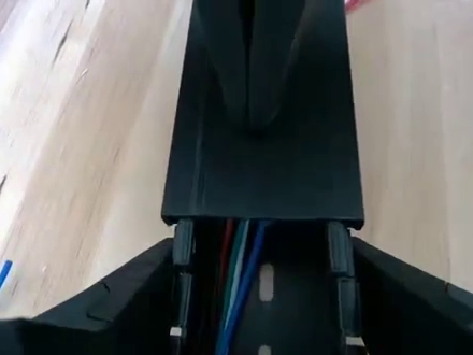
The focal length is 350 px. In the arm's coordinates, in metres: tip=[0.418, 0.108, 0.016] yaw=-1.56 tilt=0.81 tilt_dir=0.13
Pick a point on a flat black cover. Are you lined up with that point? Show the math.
Flat black cover: at (263, 140)
Spot straight below the gripper: (265, 258)
Error right in the image ≈ 0.001 m
Error up in the image ≈ 0.026 m
Image right, in the arm's axes = (cos(yaw), sin(yaw)) = (cos(-1.56), sin(-1.56)) = (0.011, -1.000)
Image up, in the arm's axes = (-sin(yaw), cos(yaw)) = (1.000, 0.011)
Move = error right × image right + error up × image up = 0.001 × (0.011, -1.000) + 0.026 × (1.000, 0.011) = (0.026, -0.001) m
New position = tip + move = (0.418, 0.108) + (0.026, -0.001) = (0.444, 0.107) m
Length of the move = √(0.026² + (-0.001)²) = 0.026 m
Lined up (within 0.02 m)? 0.026 ≥ 0.02, so no
